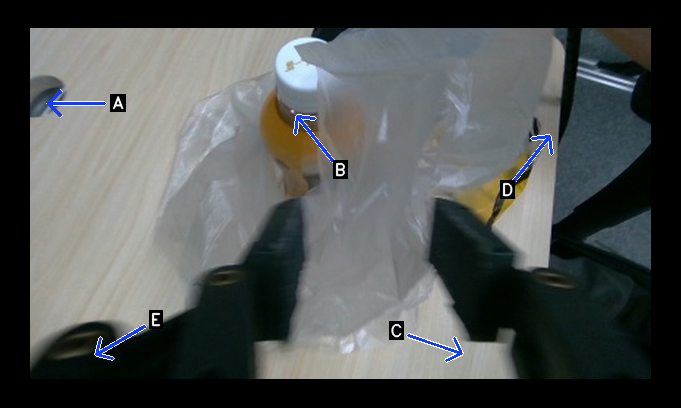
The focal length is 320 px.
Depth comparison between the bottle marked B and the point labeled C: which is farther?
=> the point labeled C
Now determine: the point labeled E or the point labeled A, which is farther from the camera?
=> the point labeled A
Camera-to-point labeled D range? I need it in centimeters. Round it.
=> roughly 33 centimetres
